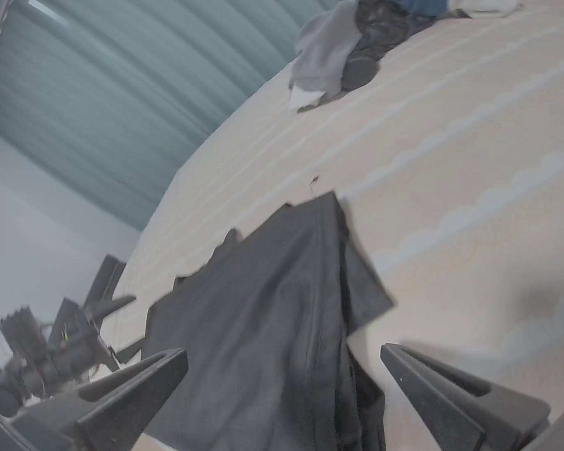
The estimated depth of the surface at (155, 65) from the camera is 1138 millimeters.
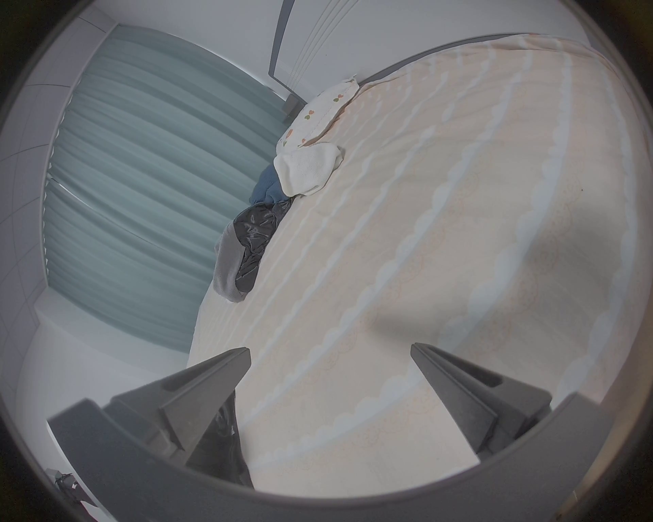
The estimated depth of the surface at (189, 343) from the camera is 1939 millimeters.
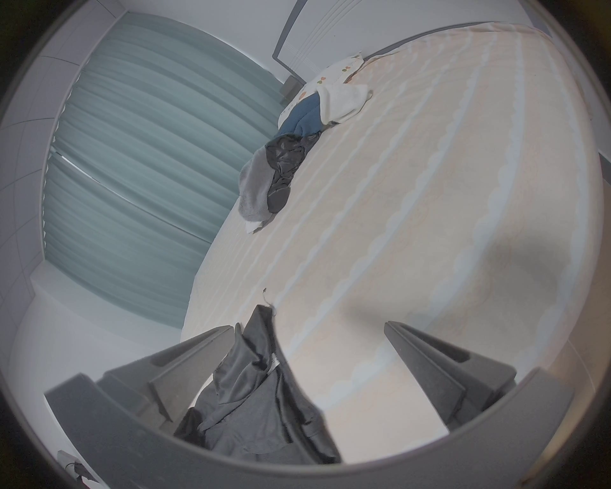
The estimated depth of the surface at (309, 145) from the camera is 435 millimeters.
